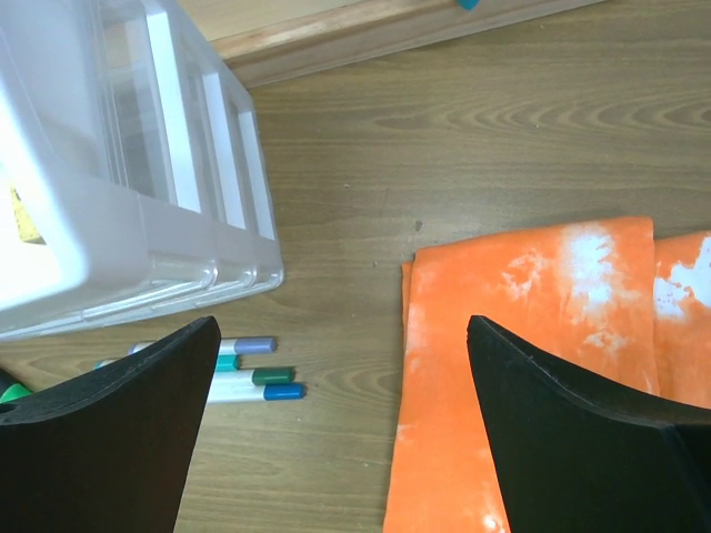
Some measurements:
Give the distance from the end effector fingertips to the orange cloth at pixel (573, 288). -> 21.9 centimeters
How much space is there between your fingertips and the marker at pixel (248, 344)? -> 22.3 centimeters
